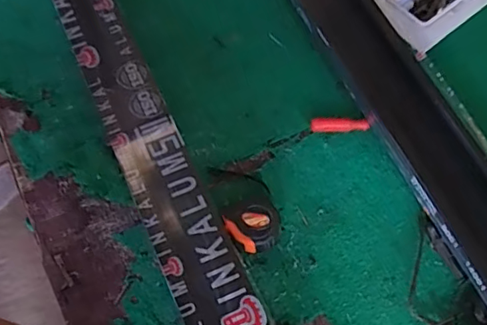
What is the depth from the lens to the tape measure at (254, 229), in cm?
77.5
